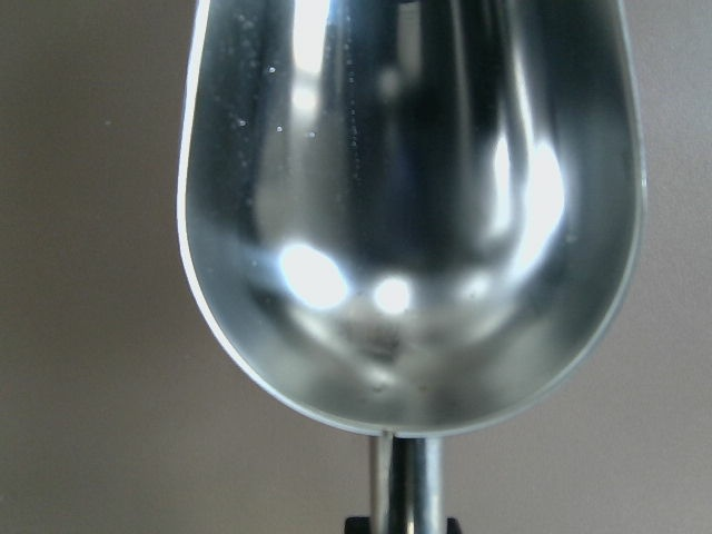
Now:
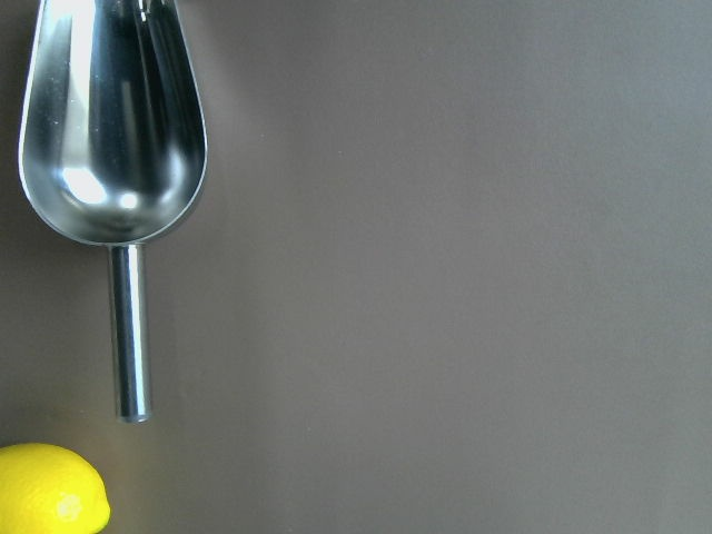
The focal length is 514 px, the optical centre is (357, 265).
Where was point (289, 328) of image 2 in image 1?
[619, 484]
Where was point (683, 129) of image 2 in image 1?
out of view
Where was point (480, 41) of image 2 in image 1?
out of view
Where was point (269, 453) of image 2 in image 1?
out of view
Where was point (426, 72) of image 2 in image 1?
out of view
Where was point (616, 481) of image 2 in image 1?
out of view
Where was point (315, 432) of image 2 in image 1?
out of view
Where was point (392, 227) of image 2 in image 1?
out of view
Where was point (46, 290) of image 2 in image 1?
[261, 425]
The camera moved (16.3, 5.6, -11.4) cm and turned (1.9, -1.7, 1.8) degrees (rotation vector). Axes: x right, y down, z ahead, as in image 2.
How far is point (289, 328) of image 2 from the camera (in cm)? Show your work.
In image 1: (619, 484)
Lens distortion: small
Without the rotation = (619, 484) rotated by (-1.9, 1.7, -1.8) degrees = (650, 499)
Parallax in x = 650 - 289 = 361 px
Pixels from centre = 650 - 357 = 293 px
Depth = (focal length × move right - pixels from centre × move ahead) / parallax = (514 × 16.3 - 293 × (-11.4)) / 361 = (8378.2 - (-3340.2)) / 361 = 11718.4 / 361 = 32.5 cm
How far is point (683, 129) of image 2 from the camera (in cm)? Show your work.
In image 1: out of view, so can't triangulate
Depth ≈ 30.4 cm
